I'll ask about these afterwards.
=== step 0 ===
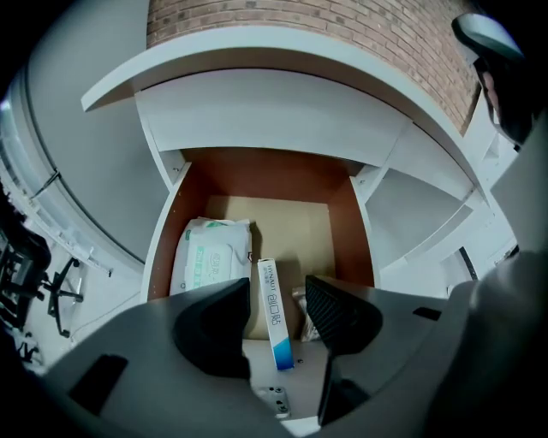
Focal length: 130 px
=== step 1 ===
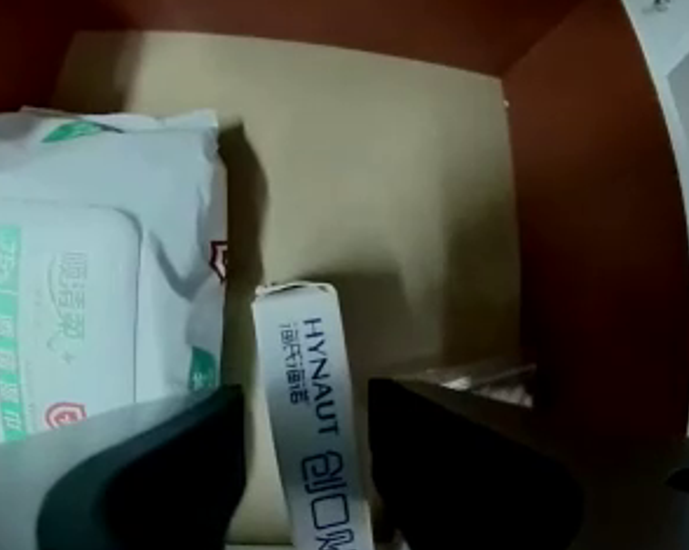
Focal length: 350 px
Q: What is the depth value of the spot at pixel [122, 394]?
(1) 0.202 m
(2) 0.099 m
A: 2
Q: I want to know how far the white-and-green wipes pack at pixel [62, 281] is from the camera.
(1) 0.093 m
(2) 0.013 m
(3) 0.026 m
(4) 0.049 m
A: 1
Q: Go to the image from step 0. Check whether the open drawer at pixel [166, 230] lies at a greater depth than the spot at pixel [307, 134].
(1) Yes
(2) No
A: 1
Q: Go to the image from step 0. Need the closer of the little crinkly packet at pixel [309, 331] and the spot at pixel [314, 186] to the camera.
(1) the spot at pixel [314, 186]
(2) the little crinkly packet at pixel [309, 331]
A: 2
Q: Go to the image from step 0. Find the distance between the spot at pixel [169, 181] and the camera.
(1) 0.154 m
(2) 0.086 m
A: 1
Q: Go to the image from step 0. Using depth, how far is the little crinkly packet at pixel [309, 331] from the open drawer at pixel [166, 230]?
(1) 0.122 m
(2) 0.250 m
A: 2
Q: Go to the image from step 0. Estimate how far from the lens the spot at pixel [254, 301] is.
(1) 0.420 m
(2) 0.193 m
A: 2
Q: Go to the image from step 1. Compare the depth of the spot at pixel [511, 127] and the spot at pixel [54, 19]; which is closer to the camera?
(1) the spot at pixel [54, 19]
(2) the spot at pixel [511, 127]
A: 1
